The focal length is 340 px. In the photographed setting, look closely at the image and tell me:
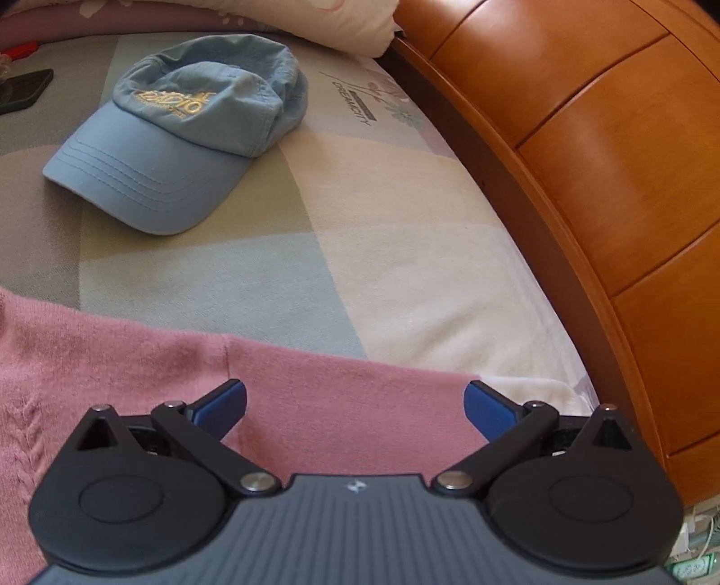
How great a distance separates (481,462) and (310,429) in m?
0.124

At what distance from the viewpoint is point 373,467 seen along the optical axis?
0.179 meters

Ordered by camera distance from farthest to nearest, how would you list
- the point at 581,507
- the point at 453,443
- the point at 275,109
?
the point at 275,109, the point at 453,443, the point at 581,507

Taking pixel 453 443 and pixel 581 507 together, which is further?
pixel 453 443

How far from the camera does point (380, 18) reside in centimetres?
39.6

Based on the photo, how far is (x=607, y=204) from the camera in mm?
341

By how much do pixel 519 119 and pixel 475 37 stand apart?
0.620 ft

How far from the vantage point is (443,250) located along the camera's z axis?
0.326 metres

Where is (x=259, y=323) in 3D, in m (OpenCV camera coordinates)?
(-0.060, 0.012, 0.200)

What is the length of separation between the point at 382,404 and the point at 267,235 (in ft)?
0.465

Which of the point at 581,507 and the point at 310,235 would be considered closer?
the point at 581,507

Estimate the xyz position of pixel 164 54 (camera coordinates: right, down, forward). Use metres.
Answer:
(-0.180, -0.234, 0.210)

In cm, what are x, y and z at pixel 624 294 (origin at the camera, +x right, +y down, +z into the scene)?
(35.7, -1.1, 34.1)

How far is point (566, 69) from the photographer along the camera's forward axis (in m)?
0.330

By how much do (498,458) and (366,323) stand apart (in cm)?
17.6

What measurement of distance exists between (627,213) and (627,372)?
210 millimetres

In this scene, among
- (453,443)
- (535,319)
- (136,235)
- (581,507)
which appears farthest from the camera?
(535,319)

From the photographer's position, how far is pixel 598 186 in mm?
345

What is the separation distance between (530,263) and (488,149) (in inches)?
7.31

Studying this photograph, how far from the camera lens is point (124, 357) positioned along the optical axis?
0.453ft

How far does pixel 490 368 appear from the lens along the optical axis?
0.275 meters

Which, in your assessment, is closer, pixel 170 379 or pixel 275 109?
pixel 170 379

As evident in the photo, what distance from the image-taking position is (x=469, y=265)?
0.336 meters
